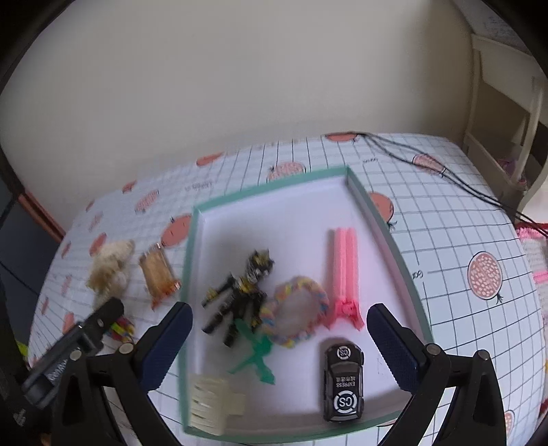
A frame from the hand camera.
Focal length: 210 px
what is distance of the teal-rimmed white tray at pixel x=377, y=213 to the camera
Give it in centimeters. Approximately 21.7 centimetres
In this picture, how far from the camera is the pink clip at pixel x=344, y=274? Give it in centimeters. Approximately 19.1 centimetres
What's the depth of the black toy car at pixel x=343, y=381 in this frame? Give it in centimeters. Approximately 13.2 centimetres
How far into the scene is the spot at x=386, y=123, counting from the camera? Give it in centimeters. Approximately 38.4 centimetres
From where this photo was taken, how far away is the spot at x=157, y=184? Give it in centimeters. Approximately 44.7 centimetres
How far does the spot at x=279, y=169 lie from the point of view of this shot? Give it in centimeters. Approximately 35.2 centimetres
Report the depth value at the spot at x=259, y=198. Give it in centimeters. Approximately 30.0 centimetres
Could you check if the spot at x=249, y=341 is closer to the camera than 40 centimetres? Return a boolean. True
